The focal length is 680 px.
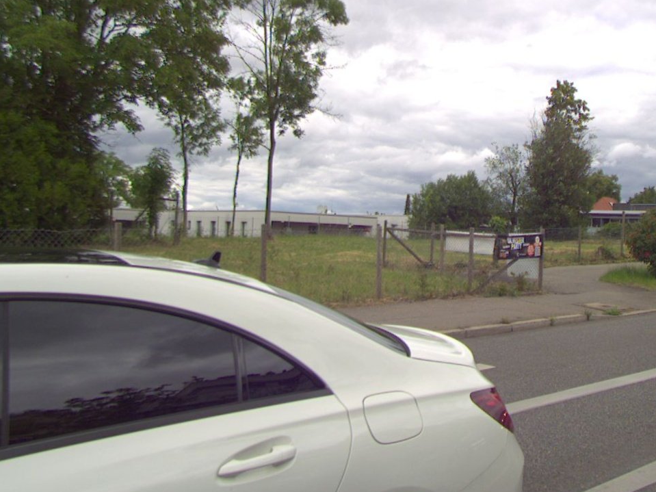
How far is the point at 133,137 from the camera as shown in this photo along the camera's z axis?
2470cm

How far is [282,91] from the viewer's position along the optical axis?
32.5 meters

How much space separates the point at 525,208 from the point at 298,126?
3020cm

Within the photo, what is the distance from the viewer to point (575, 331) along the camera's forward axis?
376 inches

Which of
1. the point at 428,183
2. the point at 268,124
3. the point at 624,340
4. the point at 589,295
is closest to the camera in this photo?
the point at 624,340

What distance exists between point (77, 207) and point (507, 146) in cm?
4403

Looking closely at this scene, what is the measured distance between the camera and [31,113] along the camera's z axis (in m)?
24.6

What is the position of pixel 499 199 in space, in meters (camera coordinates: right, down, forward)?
(15.26, -3.94, 58.80)

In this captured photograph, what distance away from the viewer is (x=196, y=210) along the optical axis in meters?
70.4

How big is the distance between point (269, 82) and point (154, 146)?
7.36 m

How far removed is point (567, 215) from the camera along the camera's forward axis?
58107 millimetres

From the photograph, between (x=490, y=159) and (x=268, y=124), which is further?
(x=490, y=159)

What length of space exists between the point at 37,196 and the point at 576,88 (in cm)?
5270

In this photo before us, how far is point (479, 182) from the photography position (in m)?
55.9

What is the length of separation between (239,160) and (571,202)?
31.5 meters

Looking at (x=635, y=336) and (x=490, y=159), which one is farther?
(x=490, y=159)

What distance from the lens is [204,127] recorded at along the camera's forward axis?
3886 cm

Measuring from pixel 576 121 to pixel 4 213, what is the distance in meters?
52.8

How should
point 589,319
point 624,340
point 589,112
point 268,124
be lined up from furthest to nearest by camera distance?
1. point 589,112
2. point 268,124
3. point 589,319
4. point 624,340

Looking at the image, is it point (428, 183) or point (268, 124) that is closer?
point (268, 124)

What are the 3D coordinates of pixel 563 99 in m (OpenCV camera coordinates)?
(22.63, -13.46, 62.60)

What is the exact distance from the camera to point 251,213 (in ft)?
204

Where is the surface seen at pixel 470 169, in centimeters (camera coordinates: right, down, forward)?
(1216, -627, 5642)
